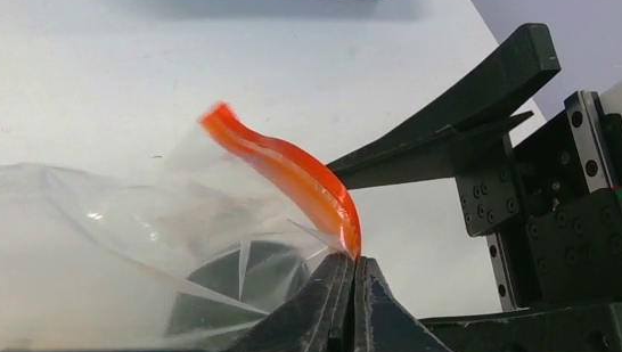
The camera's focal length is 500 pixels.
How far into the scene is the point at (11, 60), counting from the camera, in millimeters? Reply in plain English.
The distance between the lens and the point at (11, 60) is 356 millimeters.
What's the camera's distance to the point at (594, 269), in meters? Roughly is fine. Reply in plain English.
From the lens, the point at (594, 269) is about 0.16 meters away.
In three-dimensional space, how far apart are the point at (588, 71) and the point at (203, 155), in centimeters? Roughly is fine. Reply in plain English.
The Euclidean distance from the point at (588, 71) to the point at (203, 155) measures 60 centimeters.
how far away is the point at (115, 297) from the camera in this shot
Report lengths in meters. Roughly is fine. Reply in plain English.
The point at (115, 297) lies at roughly 0.31 meters from the camera.
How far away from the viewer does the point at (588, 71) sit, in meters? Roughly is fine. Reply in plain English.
The range from the camera to the point at (588, 71) is 0.70 meters.
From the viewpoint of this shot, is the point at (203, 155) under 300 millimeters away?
no
